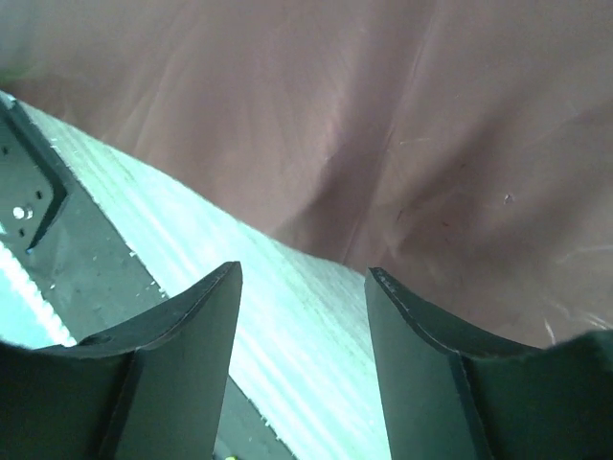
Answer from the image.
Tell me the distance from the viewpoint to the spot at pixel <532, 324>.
Roughly 14 centimeters.
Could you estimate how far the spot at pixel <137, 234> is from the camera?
Roughly 22 centimeters.
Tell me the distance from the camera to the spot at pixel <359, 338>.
Roughly 18 centimeters.
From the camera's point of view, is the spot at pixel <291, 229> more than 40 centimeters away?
No.
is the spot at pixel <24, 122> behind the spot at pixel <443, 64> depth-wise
Yes.
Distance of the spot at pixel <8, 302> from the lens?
Roughly 30 centimeters.
